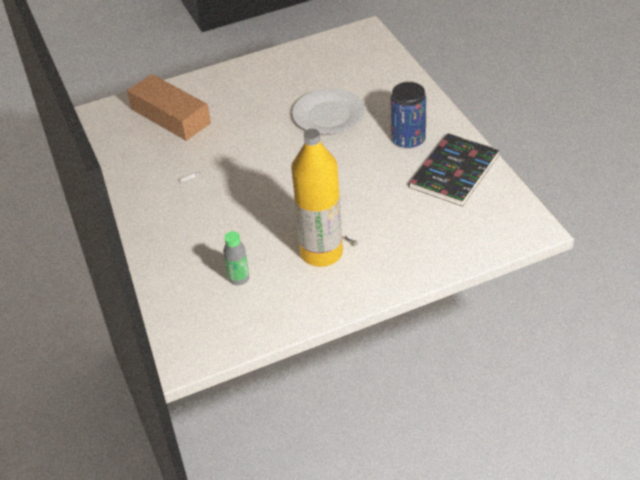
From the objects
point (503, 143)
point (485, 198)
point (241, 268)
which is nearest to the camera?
point (241, 268)

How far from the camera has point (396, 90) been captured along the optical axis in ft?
7.48

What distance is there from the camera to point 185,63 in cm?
419.1

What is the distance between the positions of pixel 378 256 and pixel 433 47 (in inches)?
87.44

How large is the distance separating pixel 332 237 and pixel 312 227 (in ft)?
0.17

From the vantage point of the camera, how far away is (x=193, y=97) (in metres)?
2.43

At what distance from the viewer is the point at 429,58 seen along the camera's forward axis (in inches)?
162.07

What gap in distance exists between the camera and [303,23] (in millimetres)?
4339

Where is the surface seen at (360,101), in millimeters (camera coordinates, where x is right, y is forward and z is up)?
(95, 2455, 324)

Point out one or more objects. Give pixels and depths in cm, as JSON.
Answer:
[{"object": "box", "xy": [169, 107], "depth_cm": 240.9}, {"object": "book", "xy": [454, 169], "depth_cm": 226.7}]

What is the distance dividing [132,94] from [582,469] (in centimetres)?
152.1

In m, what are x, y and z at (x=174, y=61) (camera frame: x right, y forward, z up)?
(-0.584, 4.205, 0.716)

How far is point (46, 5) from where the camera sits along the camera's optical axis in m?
4.55

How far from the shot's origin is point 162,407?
1.92 metres

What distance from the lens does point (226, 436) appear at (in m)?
2.93

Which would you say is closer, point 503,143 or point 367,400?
point 367,400

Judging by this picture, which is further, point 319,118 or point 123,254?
point 319,118

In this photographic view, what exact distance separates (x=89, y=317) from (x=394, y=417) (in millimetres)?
1019
